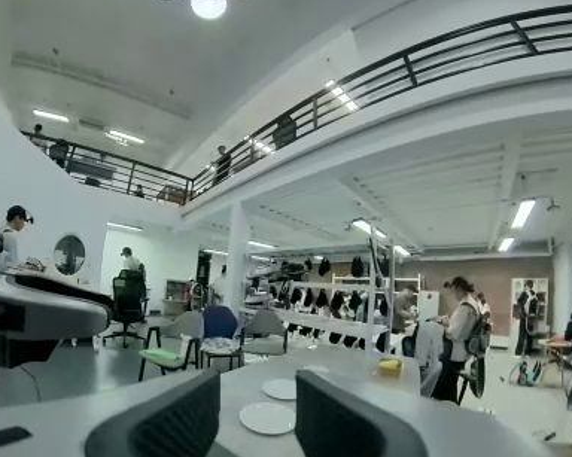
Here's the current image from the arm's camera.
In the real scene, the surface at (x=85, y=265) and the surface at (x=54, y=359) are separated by 1.4 m, point to point.
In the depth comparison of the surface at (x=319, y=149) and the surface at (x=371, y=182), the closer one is the surface at (x=319, y=149).
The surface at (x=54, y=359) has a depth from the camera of 1.5 m.
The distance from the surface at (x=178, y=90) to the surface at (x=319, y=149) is 4.6 m.
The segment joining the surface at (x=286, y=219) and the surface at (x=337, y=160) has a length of 2.5 m.
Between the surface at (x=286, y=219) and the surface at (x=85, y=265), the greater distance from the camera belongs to the surface at (x=286, y=219).
